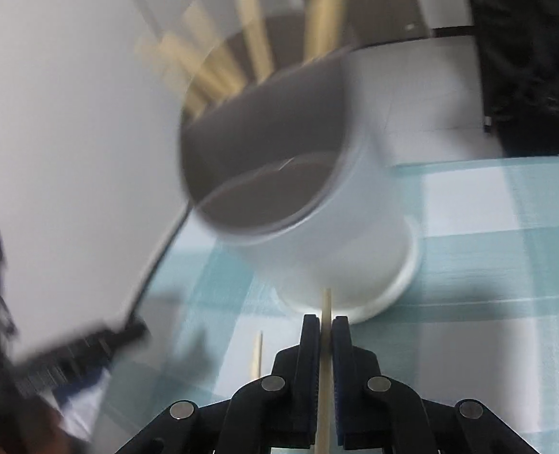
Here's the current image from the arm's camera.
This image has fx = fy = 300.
Depth of the point at (290, 42) from the viewer? I need it in inches.
Answer: Somewhere near 6.0 in.
What's the length of the vector from the point at (474, 183) to the point at (290, 42)? I need it in inches.
Answer: Close to 7.3 in.
Depth of the point at (514, 81) from the viewer? I need it in inches.
Answer: 9.8 in or so.
The point at (185, 160) is how far from the camera? I need it in inches.
Answer: The point at (185, 160) sits about 6.5 in away.
Report the depth value at the point at (474, 183). I need it in inches.
Answer: Maybe 8.3 in.
